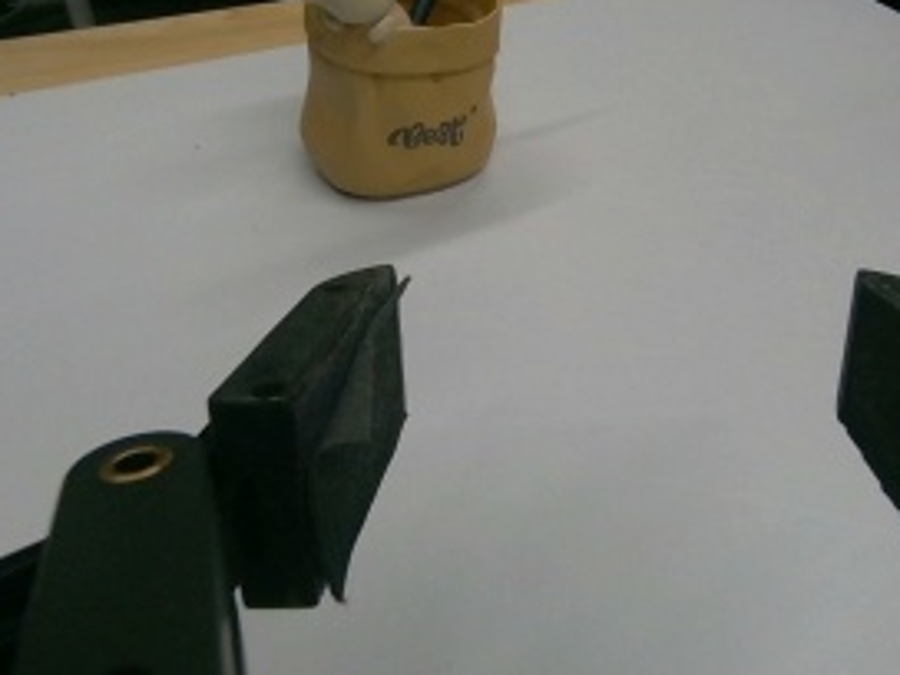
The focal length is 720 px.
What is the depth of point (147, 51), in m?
0.41
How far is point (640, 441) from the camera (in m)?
0.24
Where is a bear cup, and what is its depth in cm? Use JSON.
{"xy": [398, 97], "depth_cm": 28.0}
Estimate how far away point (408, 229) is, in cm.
30.3
